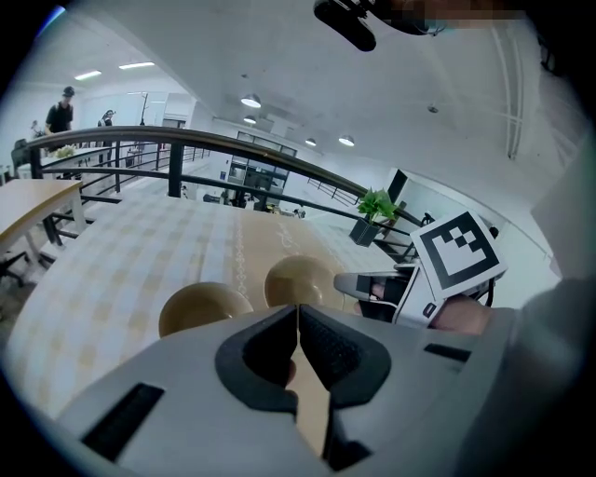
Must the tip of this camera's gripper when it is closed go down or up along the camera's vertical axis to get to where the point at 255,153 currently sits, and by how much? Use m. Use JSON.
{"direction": "up", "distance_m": 0.448}

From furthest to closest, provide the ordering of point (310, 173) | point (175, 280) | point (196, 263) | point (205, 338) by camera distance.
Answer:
point (310, 173)
point (196, 263)
point (175, 280)
point (205, 338)

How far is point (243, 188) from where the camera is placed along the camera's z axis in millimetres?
703

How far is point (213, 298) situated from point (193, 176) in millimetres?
692

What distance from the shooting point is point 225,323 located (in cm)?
7.0

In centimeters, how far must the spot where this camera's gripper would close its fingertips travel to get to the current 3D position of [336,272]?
32.2

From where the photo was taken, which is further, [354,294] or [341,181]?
[341,181]

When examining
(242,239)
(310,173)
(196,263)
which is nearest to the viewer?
(196,263)

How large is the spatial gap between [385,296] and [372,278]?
0.081ft

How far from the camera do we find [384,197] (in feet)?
1.697

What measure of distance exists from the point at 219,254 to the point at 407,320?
1.131 ft

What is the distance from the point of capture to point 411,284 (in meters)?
0.104

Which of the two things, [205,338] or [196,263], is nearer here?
[205,338]

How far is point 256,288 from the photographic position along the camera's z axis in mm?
264

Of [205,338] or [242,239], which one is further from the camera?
[242,239]

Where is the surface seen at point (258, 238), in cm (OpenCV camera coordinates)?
(-11.6, 0.9, 41.0)

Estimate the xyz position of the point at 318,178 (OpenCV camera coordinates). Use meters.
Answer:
(0.119, -0.337, 0.783)

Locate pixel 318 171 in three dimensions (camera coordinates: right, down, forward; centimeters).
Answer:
(12.1, -36.5, 75.4)

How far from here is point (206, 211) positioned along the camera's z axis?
42.9 cm

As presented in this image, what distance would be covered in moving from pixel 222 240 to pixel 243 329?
325 mm

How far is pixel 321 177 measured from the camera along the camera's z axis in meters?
0.779

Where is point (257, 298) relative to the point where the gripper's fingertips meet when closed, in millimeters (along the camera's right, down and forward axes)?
(-83, 63, 134)

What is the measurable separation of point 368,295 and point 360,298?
11 millimetres

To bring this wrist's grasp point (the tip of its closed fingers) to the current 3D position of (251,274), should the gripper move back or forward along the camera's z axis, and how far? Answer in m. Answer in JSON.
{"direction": "forward", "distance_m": 0.180}

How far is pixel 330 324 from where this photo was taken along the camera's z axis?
73 mm

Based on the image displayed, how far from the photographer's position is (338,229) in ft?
2.450

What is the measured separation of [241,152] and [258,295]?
2.087 feet
